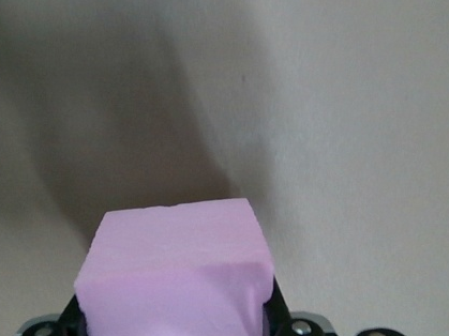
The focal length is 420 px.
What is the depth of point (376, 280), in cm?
20.7
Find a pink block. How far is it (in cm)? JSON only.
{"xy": [175, 284], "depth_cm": 12.8}
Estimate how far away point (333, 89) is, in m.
0.191
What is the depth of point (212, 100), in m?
0.188
